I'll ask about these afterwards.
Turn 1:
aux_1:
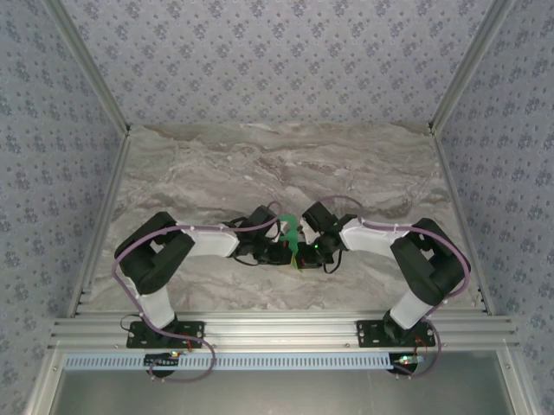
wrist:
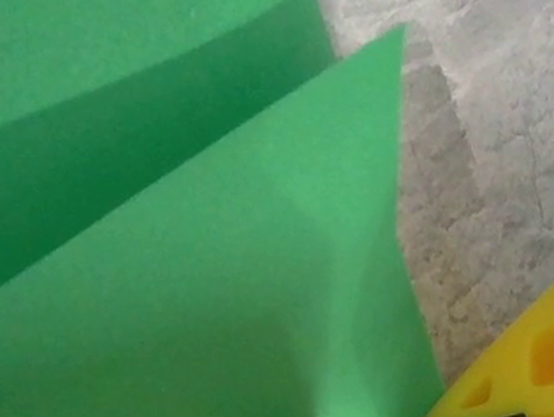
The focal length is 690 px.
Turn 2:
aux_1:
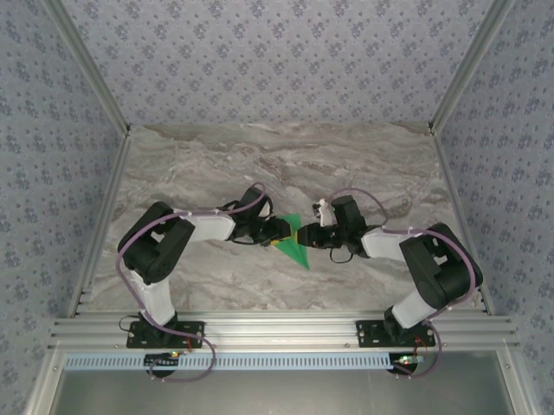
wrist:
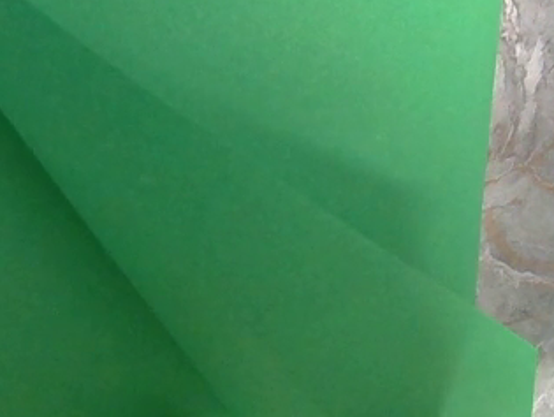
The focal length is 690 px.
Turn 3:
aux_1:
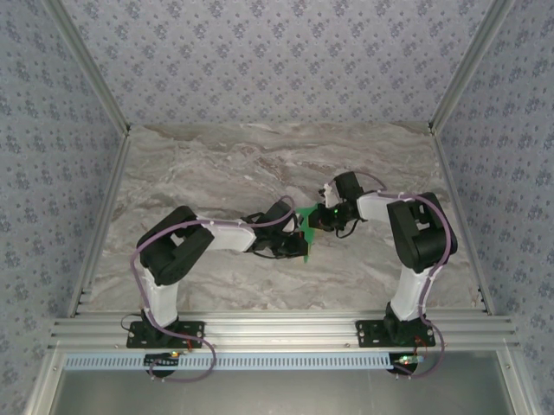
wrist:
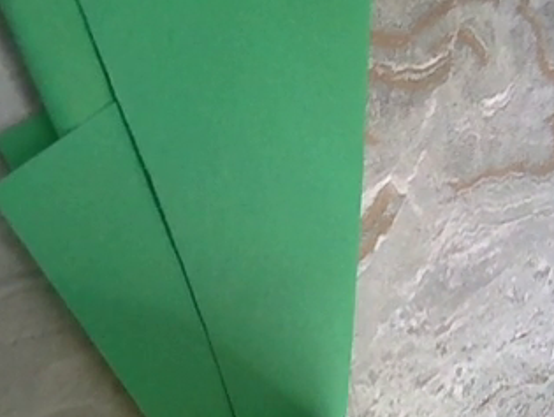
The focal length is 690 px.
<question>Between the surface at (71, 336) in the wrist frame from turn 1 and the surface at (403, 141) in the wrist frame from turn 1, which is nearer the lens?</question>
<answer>surface at (71, 336) in the wrist frame from turn 1</answer>
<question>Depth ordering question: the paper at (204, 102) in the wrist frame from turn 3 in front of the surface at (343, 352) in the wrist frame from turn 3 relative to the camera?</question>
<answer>yes</answer>
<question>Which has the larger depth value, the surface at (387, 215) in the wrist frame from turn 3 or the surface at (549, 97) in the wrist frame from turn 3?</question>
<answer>surface at (549, 97) in the wrist frame from turn 3</answer>
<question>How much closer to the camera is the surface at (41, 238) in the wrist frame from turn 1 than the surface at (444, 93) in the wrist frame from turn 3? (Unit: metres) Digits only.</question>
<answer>0.031</answer>
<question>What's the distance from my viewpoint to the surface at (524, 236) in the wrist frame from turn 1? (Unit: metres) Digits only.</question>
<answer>0.118</answer>
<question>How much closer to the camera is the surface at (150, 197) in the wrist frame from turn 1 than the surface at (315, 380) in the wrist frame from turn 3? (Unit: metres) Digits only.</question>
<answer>0.021</answer>
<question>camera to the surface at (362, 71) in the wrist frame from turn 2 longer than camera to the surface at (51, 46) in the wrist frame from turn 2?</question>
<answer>yes</answer>
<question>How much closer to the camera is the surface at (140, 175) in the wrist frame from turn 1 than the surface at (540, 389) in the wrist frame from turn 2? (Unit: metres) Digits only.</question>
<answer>0.093</answer>
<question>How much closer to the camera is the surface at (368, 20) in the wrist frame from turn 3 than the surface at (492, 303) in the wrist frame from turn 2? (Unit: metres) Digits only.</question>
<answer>0.054</answer>
